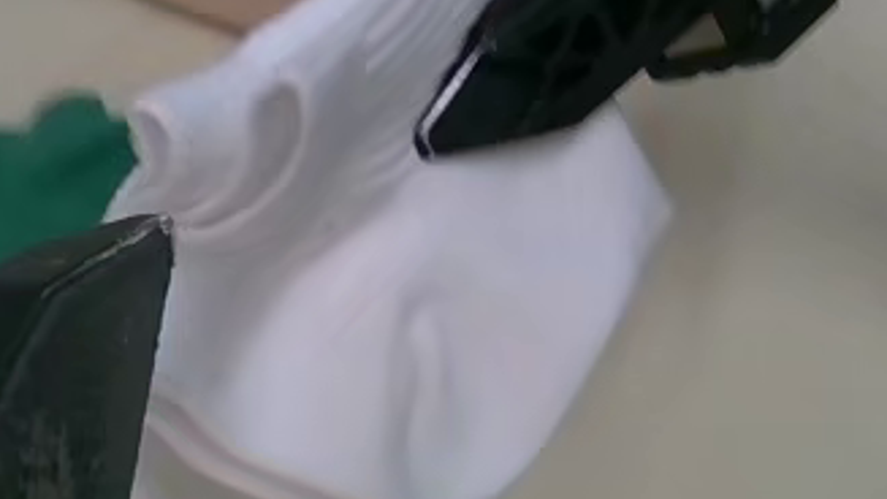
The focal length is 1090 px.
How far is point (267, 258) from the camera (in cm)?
16.7
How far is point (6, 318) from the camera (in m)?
0.071
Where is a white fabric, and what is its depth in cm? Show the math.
Pixel: (389, 321)
Edges: (214, 66), (506, 486)
Size in pixels = √((506 − 214)² + (486 − 66)²) = 512 px
True size ≈ 8.1 cm
Distance from the camera = focal length × true size ÷ size in pixels = 1090 × 8.1 ÷ 512 = 17.2 cm
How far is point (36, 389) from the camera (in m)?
0.068
